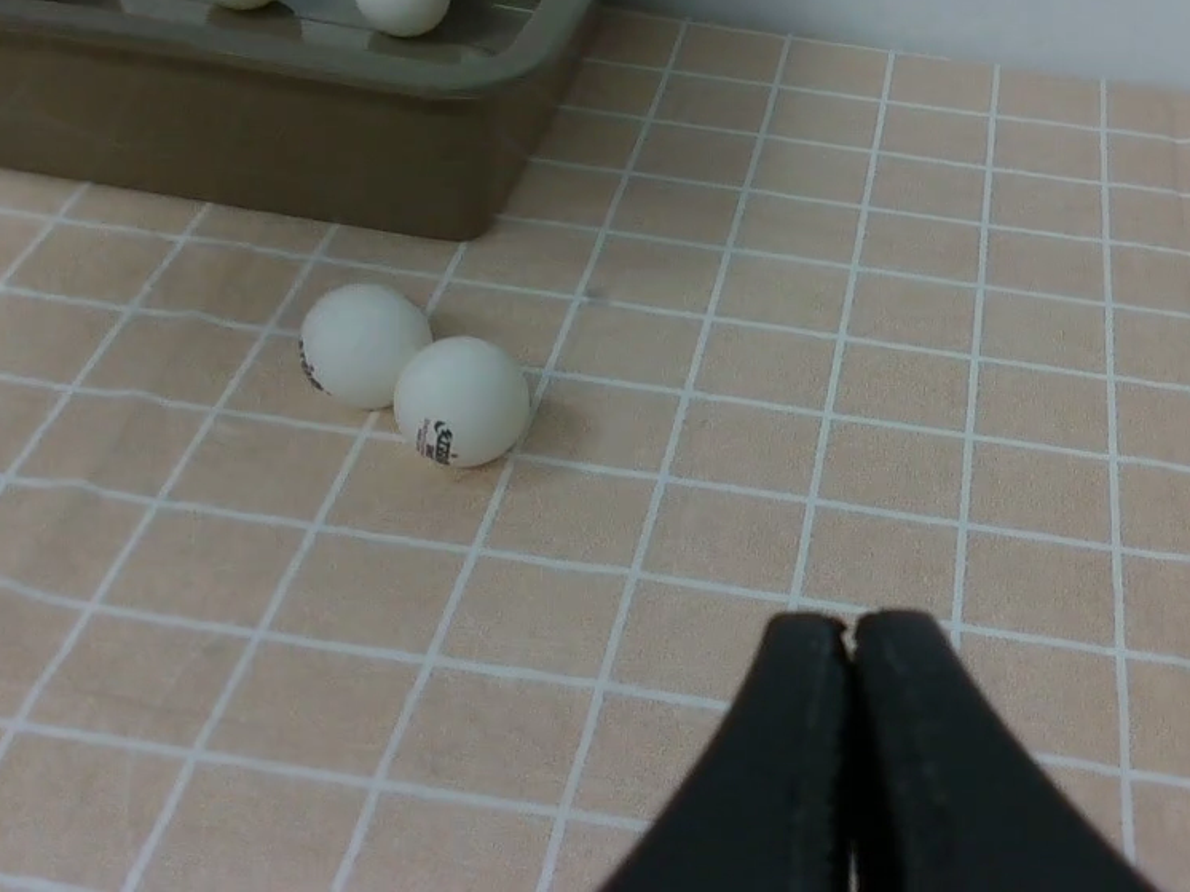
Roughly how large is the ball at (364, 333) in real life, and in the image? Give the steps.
Real span ≈ 3.8 cm
Edges: (324, 391), (394, 291)
Apparent span = √((394 − 324)² + (391 − 291)²) = 122 px
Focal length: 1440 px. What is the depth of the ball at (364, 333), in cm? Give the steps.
Depth = focal length × real span / apparent span = 1440 × 3.8 / 122 = 44.9 cm
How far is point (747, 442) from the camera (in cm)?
47.1
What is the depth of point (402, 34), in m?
0.619
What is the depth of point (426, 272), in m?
0.523
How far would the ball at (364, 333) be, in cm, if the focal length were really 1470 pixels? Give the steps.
Depth = focal length × real span / apparent span = 1470 × 3.8 / 122 = 45.8 cm
